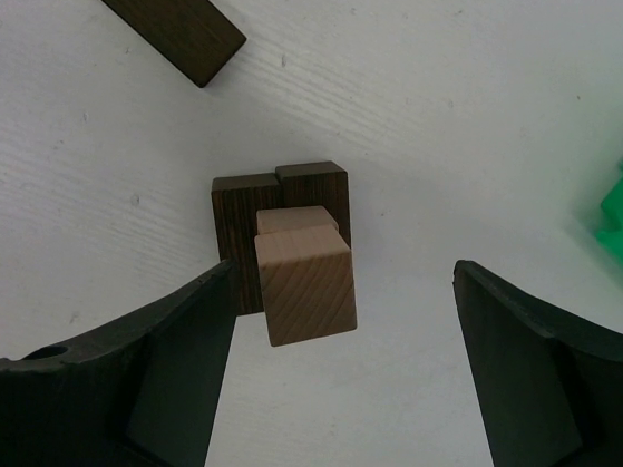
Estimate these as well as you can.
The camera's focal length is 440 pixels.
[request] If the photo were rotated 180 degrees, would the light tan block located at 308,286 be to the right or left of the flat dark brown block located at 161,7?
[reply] left
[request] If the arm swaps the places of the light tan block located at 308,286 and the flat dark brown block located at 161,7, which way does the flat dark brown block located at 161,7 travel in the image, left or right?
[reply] right
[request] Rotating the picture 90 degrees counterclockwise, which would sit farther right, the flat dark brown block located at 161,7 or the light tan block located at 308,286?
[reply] the light tan block
